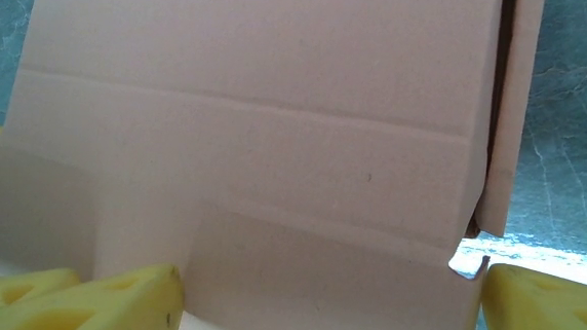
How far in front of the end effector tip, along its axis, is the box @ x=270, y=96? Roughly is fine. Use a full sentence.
The approach-axis offset between the TCP and the box is 2 centimeters.
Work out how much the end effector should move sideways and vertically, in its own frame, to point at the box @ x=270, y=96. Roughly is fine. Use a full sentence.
To center the box @ x=270, y=96 on the tool axis, the gripper moves 1 centimeter left and 4 centimeters up.
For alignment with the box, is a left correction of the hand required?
Yes.
